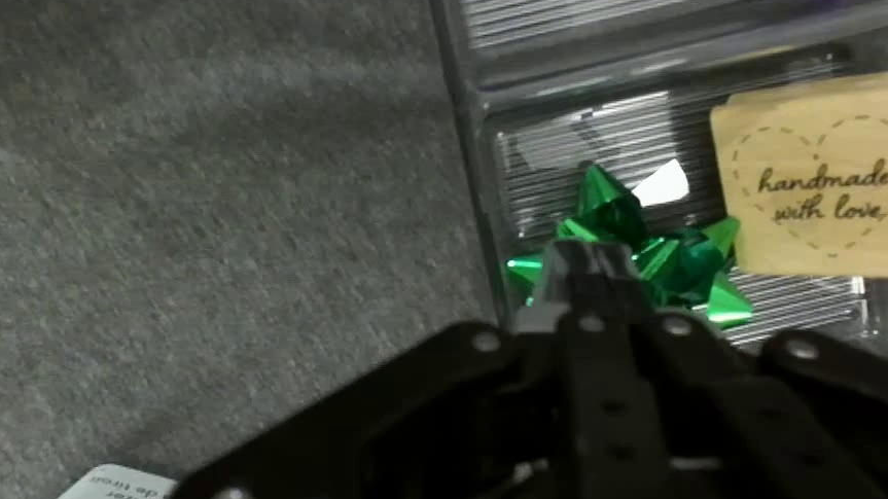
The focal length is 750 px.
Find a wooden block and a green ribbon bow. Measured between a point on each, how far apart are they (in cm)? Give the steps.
Wooden block: pixel (836, 184), depth ≈ 19.6 cm
Green ribbon bow: pixel (690, 265), depth ≈ 20.8 cm
Difference across the image ≈ 4.0 cm
Depth difference = 20.8 - 19.6 = 1.2 cm
Total distance = sqrt(difference across the image^2 + depth difference^2) = sqrt(4.0^2 + 1.2^2) = 4.2 cm
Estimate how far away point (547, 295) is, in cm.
15.7
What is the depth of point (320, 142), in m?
0.23
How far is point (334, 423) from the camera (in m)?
0.10
